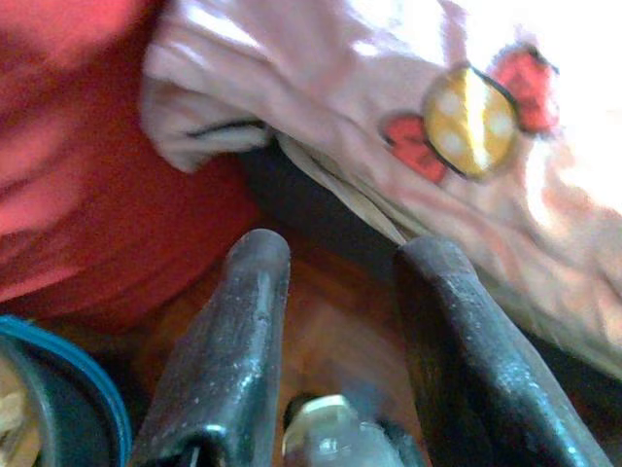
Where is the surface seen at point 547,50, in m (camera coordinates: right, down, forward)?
(0.146, -0.113, 0.237)

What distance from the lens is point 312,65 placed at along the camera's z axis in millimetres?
264

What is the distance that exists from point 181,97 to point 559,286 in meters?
0.313

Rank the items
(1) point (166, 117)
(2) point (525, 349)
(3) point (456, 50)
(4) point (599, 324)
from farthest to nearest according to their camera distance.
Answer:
(1) point (166, 117) → (4) point (599, 324) → (3) point (456, 50) → (2) point (525, 349)

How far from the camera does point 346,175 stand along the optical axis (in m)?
0.307

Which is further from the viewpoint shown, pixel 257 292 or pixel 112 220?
pixel 112 220

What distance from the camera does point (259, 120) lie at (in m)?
0.309

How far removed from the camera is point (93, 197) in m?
0.365

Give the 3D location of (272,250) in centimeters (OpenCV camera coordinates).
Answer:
(-0.9, 0.4, 9.0)

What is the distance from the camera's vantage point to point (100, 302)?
45.1 cm

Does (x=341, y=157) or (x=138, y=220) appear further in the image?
(x=138, y=220)

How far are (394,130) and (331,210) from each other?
16.2 cm

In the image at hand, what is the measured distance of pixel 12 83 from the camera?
22.6 centimetres

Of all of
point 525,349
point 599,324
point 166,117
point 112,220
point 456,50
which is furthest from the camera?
point 112,220

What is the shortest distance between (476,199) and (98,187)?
0.328 meters

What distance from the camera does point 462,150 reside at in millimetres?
251

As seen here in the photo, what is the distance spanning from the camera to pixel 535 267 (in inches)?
10.66

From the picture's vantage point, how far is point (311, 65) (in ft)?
0.867

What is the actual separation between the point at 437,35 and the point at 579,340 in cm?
24.3

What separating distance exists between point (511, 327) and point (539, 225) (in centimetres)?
22.1

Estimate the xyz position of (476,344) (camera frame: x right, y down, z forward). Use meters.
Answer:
(0.026, 0.017, 0.060)

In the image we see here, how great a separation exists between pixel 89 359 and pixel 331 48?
0.372 metres

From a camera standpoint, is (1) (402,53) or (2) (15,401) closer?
(1) (402,53)
